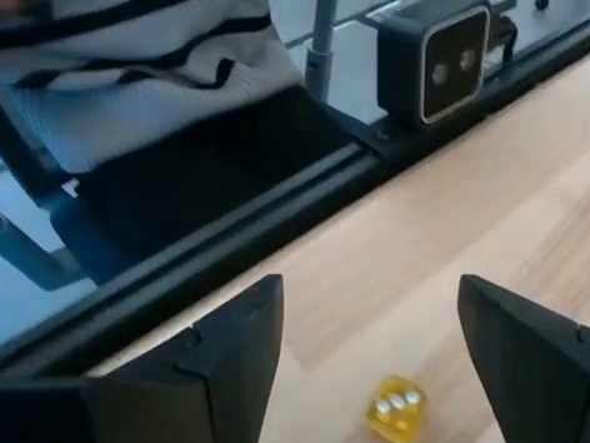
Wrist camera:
Query: As seen by the hand camera, should the hand move up or down to line up on the small amber die seen at x=396, y=413?
Result: down
